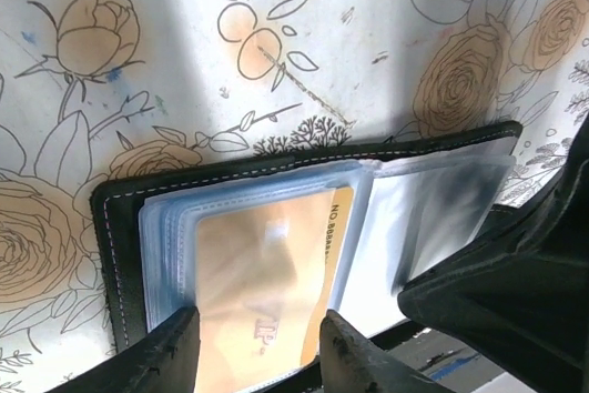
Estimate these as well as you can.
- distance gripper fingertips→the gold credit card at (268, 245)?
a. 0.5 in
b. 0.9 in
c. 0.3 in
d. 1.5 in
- b
